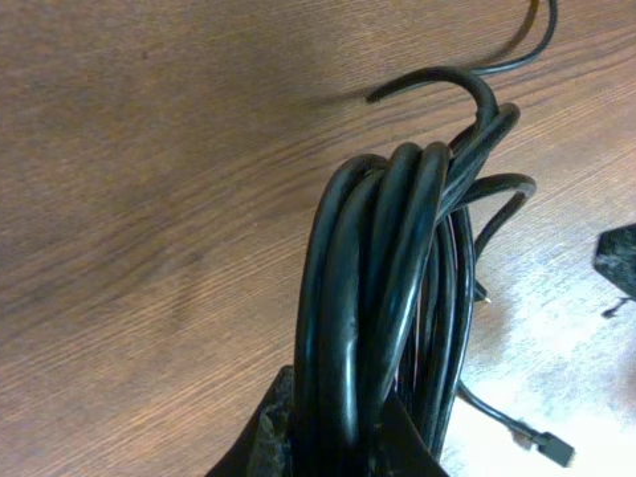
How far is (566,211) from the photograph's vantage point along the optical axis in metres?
0.317

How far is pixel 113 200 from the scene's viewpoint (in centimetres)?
22.1

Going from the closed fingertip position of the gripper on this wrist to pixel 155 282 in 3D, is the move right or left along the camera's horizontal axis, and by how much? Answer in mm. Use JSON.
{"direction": "left", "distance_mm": 87}

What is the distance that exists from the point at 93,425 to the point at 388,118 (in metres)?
0.235

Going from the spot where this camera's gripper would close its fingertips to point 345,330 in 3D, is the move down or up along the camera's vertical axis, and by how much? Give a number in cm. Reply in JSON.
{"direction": "up", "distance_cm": 1.8}

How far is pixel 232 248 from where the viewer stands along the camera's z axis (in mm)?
237

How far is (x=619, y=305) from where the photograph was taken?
326mm

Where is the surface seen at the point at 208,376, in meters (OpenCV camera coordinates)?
(-0.057, 0.072, 0.227)

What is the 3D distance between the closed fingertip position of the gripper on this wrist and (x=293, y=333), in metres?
0.150

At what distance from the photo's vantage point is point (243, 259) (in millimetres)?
238

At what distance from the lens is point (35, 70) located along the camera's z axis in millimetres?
216

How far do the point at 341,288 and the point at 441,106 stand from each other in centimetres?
24.7

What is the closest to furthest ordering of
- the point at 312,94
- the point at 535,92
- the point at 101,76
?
the point at 101,76
the point at 312,94
the point at 535,92

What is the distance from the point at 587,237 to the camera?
1.055ft

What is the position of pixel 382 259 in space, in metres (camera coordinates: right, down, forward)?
(0.012, 0.004, 0.082)

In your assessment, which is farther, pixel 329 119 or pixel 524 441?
pixel 524 441

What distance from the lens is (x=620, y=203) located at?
33.7 centimetres

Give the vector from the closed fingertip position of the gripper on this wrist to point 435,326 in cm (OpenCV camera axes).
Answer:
(3.3, -0.5, 4.3)

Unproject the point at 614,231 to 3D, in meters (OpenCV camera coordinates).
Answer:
(0.113, -0.003, 0.157)

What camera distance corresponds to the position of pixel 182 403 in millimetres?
222

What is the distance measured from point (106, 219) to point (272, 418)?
7.17 inches

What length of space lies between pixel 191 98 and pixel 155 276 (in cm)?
9.7

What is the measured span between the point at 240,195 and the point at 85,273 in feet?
0.280

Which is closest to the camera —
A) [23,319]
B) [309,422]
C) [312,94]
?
[309,422]

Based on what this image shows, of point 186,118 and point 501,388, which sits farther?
point 501,388

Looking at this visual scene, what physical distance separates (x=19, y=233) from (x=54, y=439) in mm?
97

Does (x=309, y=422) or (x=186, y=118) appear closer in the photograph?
(x=309, y=422)
